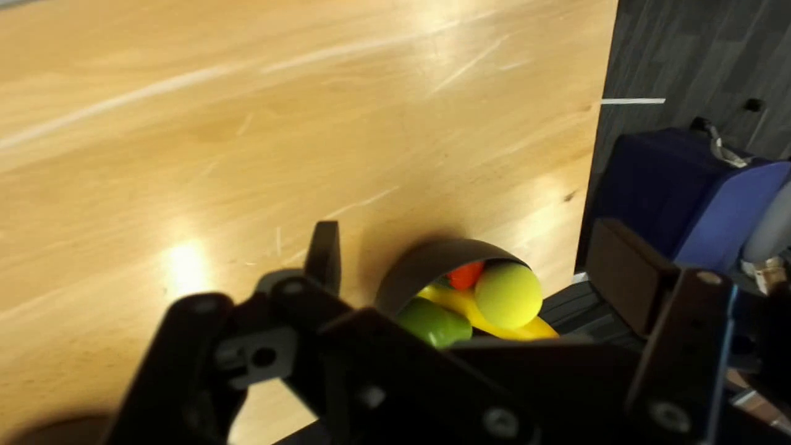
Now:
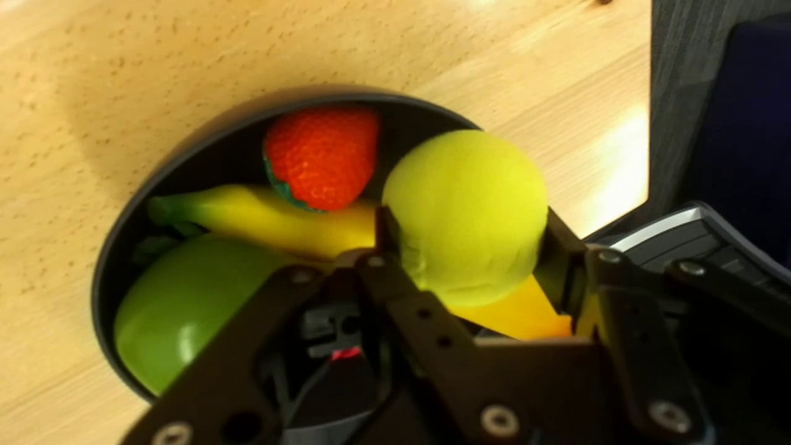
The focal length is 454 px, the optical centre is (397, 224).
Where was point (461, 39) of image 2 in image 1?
[515, 215]
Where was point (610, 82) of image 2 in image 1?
[569, 231]
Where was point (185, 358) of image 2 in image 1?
hidden
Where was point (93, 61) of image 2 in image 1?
[386, 222]
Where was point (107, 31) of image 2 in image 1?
[396, 212]
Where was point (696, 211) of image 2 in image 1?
[588, 276]
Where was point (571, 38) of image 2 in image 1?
[557, 214]
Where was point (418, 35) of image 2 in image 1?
[499, 213]
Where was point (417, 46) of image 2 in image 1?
[498, 217]
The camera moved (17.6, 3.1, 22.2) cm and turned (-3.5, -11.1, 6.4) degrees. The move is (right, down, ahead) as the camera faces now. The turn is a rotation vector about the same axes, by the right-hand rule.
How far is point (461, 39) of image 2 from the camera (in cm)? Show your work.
Match in image 1: (515, 215)
Lens distortion: small
With the camera's turn undone = (515, 215) rotated by (3.5, 11.1, -6.4) degrees = (612, 166)
Shift in x = 612 - 461 = 151 px
Pixels from centre = 612 - 397 = 215 px
Depth = (focal length * move right - pixels from centre * move ahead) / shift = (454 * 17.6 - 215 * 22.2) / 151 = (7990.4 - 4773) / 151 = 3217.4 / 151 = 21.3 cm
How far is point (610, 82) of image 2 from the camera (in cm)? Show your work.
Match in image 1: (569, 231)
Lens distortion: small
With the camera's turn undone = (569, 231) rotated by (3.5, 11.1, -6.4) degrees = (677, 176)
Shift in y = 176 - 82 = 94 px
Pixels from centre = 176 - 224 = -48 px
Depth = (focal length * move down - pixels from centre * move ahead) / shift = (454 * 3.1 - (-48) * 22.2) / 94 = (1407.4 - (-1065.6)) / 94 = 2473 / 94 = 26.3 cm
